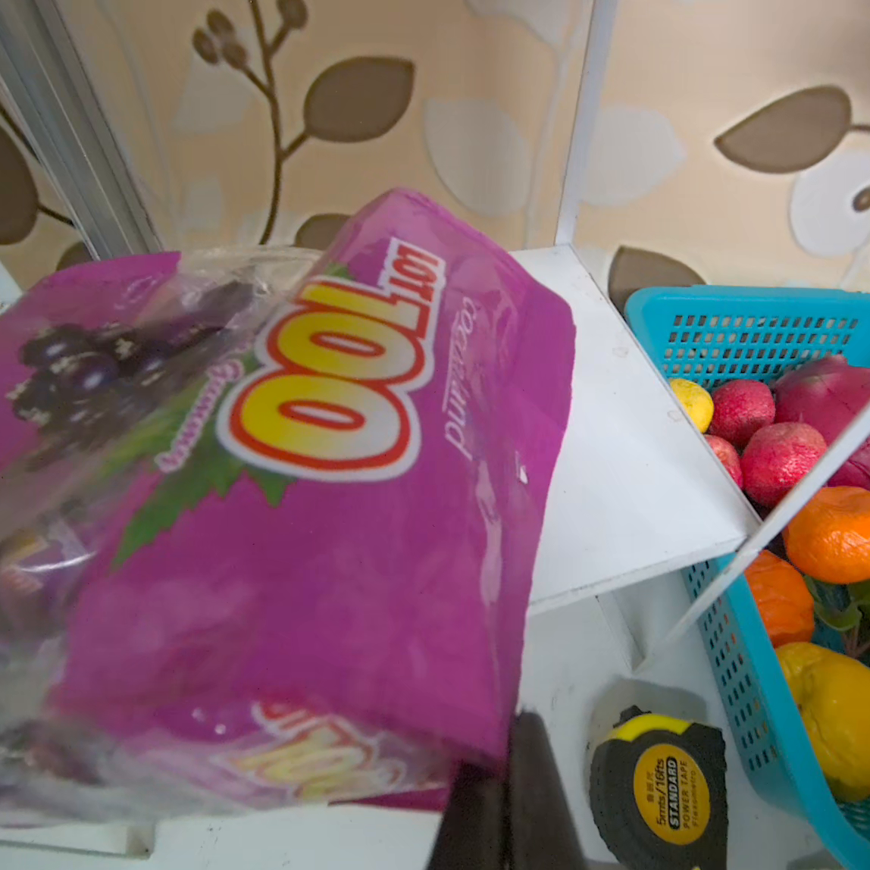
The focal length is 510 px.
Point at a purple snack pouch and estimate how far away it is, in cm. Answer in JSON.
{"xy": [158, 585], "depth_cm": 6.9}
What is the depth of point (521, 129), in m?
0.341
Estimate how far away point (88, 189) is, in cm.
35.6
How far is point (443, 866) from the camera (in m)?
0.060
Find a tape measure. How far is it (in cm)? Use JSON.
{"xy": [658, 765], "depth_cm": 26.4}
